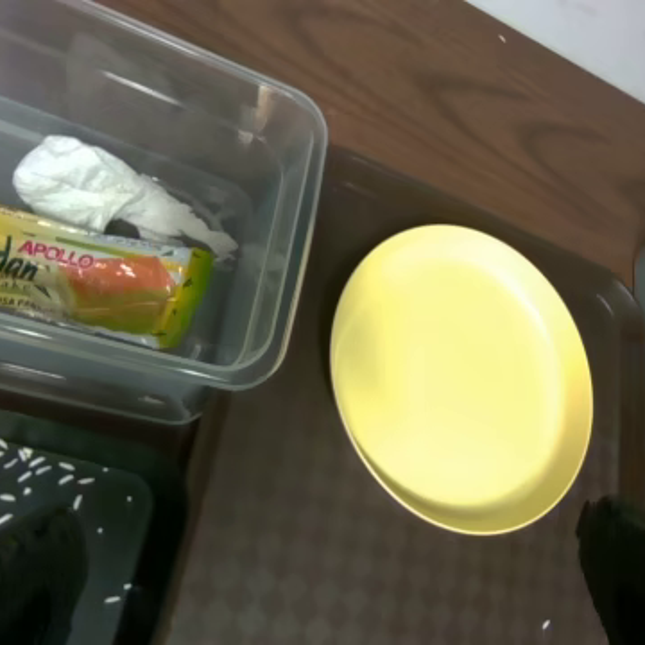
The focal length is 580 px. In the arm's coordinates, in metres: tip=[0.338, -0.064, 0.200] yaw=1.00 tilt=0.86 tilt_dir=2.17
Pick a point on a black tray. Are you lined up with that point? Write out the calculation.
Black tray: at (131, 525)
Where the gripper would land if lowered vertically: (149, 517)
Offset right in the image ≈ -0.008 m
Offset up in the image ≈ -0.004 m
Image right, in the arm's axes = (cos(yaw), sin(yaw)) = (cos(1.00), sin(1.00)) = (0.540, 0.841)
Image up, in the arm's axes = (-sin(yaw), cos(yaw)) = (-0.841, 0.540)
Move = offset right × image right + offset up × image up = -0.008 × (0.540, 0.841) + (-0.004) × (-0.841, 0.540) = (-0.001, -0.009) m
New position = tip + move = (0.338, -0.064) + (-0.001, -0.009) = (0.337, -0.073) m
Length of the move = √((-0.001)² + (-0.009)²) = 0.009 m
Lined up (within 0.02 m)? 0.009 < 0.02, so yes
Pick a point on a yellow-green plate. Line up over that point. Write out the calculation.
Yellow-green plate: at (463, 378)
Where the gripper would land if lowered vertically: (149, 517)
Offset right in the image ≈ 0.181 m
Offset up in the image ≈ 0.085 m
Image right, in the arm's axes = (cos(yaw), sin(yaw)) = (cos(1.00), sin(1.00)) = (0.540, 0.841)
Image up, in the arm's axes = (-sin(yaw), cos(yaw)) = (-0.841, 0.540)
Move = offset right × image right + offset up × image up = 0.181 × (0.540, 0.841) + 0.085 × (-0.841, 0.540) = (0.026, 0.198) m
New position = tip + move = (0.338, -0.064) + (0.026, 0.198) = (0.364, 0.134) m
Length of the move = √(0.026² + 0.198²) = 0.200 m
Already lined up (within 0.02 m)? 0.200 ≥ 0.02, so no
